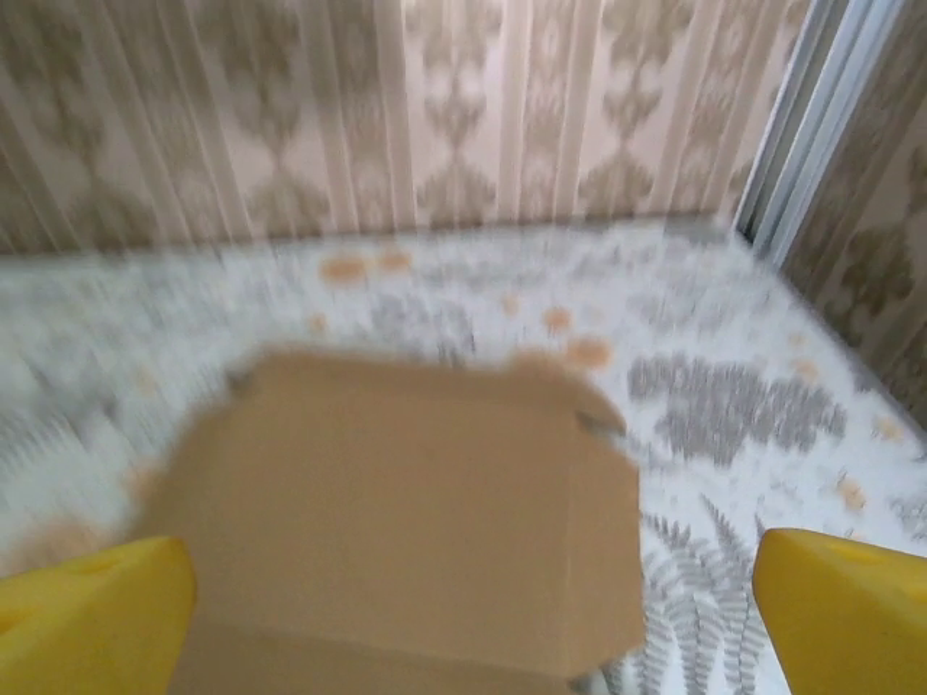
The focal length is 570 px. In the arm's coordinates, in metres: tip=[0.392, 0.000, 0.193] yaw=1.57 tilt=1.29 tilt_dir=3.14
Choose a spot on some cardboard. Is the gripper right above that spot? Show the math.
Cardboard: at (403, 529)
Spot straight below the gripper: below the image
Offset right in the image ≈ -0.034 m
Offset up in the image ≈ 0.109 m
Image right, in the arm's axes = (cos(yaw), sin(yaw)) = (cos(1.57), sin(1.57)) = (0.001, 1.000)
Image up, in the arm's axes = (-sin(yaw), cos(yaw)) = (-1.000, 0.001)
Move = offset right * image right + offset up * image up = -0.034 * (0.001, 1.000) + 0.109 * (-1.000, 0.001) = (-0.109, -0.034) m
Goal = tip + move = (0.392, 0.000) + (-0.109, -0.034) = (0.283, -0.034) m
Length of the move = sqrt((-0.109)^2 + (-0.034)^2) = 0.114 m
Lined up (within 0.02 m)? 0.114 >= 0.02, so no
